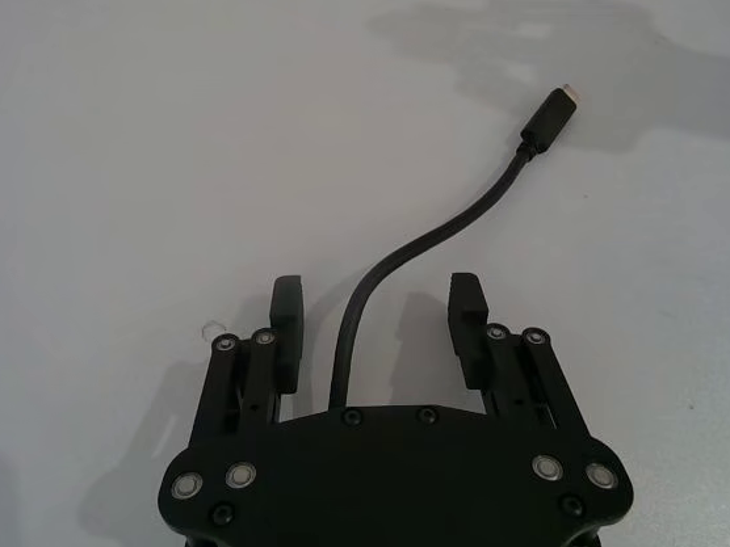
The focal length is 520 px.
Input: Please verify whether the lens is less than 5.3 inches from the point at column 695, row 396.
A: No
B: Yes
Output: A
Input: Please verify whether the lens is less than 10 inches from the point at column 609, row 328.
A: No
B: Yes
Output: B
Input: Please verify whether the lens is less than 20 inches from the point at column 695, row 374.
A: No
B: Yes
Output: B
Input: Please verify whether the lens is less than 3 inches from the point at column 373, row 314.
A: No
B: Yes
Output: A
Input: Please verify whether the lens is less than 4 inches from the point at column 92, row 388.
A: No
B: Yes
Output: A
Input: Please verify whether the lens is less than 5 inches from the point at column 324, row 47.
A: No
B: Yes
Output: A
